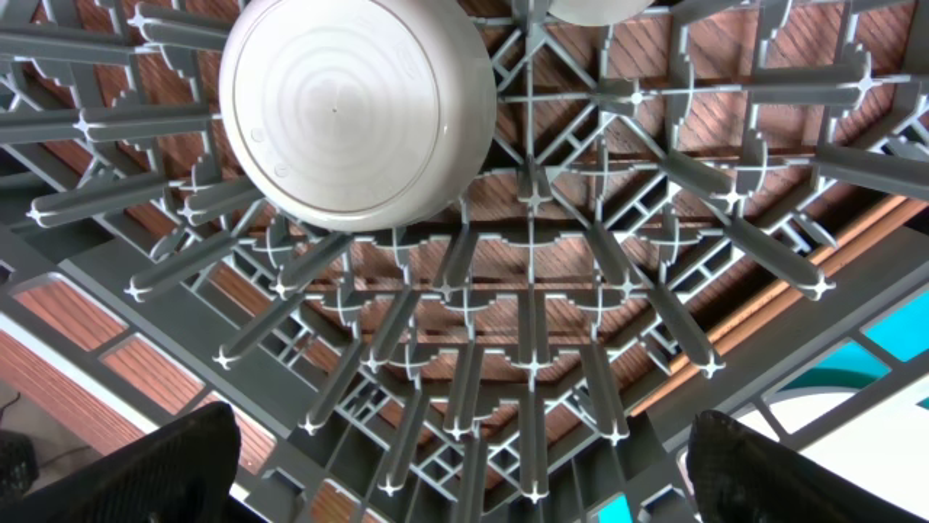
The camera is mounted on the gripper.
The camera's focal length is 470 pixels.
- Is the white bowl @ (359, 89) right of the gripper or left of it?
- left
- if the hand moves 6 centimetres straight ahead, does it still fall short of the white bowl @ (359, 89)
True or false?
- true
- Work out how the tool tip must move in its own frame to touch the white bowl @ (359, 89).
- 3.9 centimetres left, 5.3 centimetres up, 11.3 centimetres forward
